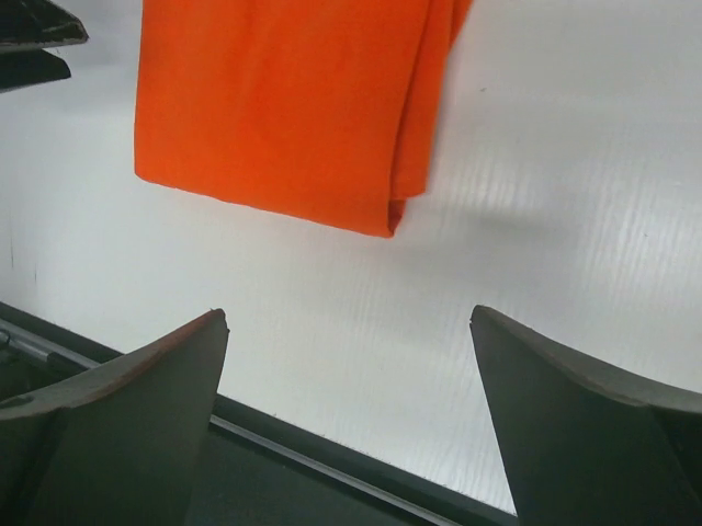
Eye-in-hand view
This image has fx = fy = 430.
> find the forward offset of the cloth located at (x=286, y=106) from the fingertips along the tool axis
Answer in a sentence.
The forward distance from the fingertips along the approach axis to the cloth located at (x=286, y=106) is 7.1in.
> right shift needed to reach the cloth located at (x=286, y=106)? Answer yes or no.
no
